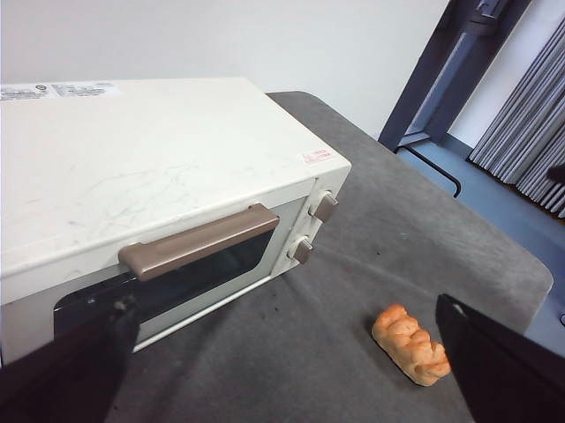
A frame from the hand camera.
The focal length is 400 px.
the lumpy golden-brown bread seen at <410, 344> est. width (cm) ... 5.9
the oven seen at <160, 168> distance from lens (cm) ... 33.4
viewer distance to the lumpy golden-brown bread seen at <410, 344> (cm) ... 49.9
